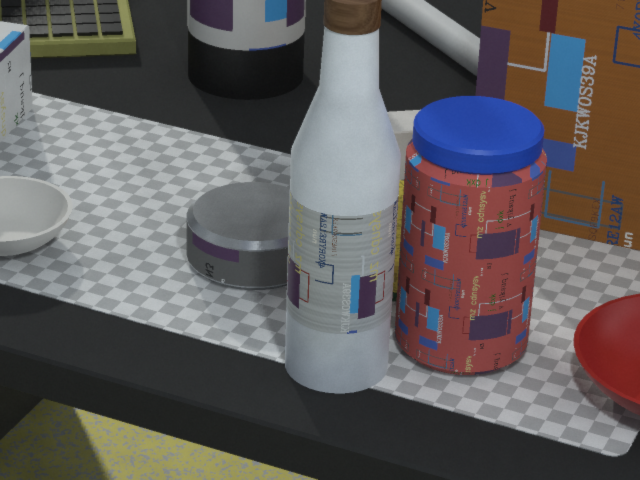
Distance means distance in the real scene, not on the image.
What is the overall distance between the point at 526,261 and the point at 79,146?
0.396 m

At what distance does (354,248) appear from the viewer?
1.033 m

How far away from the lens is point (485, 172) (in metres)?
1.032

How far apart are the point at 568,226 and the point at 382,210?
0.250 metres

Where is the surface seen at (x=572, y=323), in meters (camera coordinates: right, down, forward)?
(0.153, 0.051, 1.154)

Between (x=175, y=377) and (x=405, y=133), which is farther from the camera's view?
(x=405, y=133)

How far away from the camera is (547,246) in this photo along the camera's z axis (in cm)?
123.5

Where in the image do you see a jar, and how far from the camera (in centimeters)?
(469, 234), 104.8 centimeters

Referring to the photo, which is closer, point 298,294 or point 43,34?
point 298,294

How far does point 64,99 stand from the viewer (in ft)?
4.604

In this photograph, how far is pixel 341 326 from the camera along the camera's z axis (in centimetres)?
105.7

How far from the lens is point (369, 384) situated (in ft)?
3.558

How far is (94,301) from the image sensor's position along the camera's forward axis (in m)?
1.157

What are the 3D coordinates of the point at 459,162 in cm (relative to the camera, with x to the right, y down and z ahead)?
(7.6, -4.2, 103.1)

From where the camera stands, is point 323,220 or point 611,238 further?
point 611,238

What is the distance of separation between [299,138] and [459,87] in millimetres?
438

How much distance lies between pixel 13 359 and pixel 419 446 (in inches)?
9.77

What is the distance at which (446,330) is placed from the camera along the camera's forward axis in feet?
3.546
